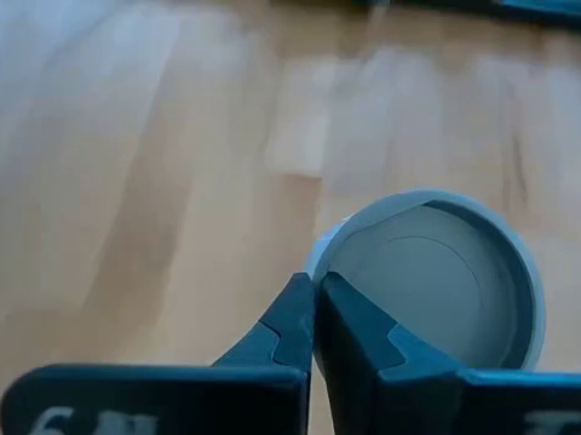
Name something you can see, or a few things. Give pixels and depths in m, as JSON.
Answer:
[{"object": "held can", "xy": [437, 284], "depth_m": 0.122}]

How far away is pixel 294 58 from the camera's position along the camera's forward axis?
0.319 meters

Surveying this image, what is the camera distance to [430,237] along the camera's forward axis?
0.122 metres

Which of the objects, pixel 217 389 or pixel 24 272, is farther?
pixel 24 272

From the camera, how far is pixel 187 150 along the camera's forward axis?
11.28 inches

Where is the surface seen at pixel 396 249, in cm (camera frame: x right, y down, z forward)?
(3.2, 1.0, 12.1)

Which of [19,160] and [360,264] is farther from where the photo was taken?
[19,160]

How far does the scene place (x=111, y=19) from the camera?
31.9 centimetres

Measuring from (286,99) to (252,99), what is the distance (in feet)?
0.086

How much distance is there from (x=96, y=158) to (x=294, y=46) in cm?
18.0

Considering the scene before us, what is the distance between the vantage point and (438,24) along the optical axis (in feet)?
1.121

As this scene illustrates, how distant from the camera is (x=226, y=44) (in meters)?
0.319

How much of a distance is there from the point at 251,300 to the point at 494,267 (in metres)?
0.164

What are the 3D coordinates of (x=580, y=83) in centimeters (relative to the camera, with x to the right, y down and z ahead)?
(24.1, -11.1, 33.3)

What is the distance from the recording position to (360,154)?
0.971 ft

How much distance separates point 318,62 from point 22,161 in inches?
9.34

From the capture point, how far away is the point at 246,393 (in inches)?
1.38

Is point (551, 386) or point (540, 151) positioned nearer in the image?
point (551, 386)
